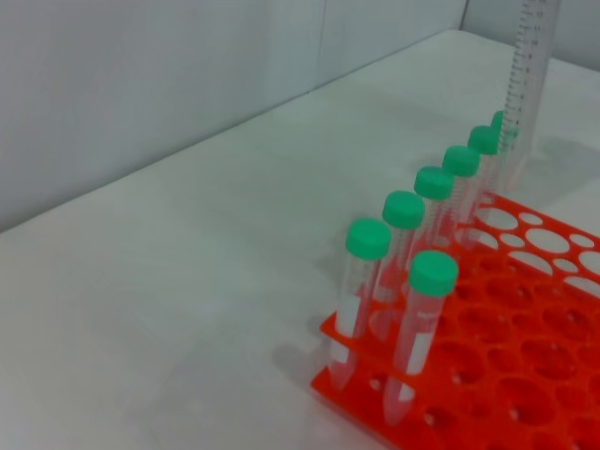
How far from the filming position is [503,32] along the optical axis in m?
0.936

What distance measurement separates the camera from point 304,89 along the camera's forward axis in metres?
0.690

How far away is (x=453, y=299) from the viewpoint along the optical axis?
13.91 inches

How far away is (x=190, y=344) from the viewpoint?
0.366 meters

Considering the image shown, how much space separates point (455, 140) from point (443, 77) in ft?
0.580

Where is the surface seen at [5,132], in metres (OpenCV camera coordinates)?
(-0.201, -0.063, 0.413)

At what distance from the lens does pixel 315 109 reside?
0.661 m

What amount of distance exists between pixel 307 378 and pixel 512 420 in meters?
0.119

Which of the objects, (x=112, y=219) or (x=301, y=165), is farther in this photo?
(x=301, y=165)

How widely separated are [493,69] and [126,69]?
1.769 feet

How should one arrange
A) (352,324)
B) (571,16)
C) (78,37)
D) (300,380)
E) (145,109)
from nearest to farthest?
1. (352,324)
2. (300,380)
3. (78,37)
4. (145,109)
5. (571,16)

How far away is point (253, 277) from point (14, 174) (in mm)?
186

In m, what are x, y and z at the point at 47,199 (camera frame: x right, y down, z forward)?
(-0.193, -0.020, 0.465)

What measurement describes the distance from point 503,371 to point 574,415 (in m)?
0.037

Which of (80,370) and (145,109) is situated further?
(145,109)

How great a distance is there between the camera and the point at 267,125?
616 millimetres

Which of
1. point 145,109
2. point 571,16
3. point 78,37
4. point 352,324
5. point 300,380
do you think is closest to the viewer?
point 352,324

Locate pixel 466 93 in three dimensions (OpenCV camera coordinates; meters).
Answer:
(0.204, -0.162, 0.747)

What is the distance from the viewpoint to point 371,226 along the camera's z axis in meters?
0.284

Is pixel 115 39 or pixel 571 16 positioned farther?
pixel 571 16

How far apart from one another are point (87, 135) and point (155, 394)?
0.228 meters

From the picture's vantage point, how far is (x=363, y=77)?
750 mm

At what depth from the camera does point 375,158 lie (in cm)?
58.4
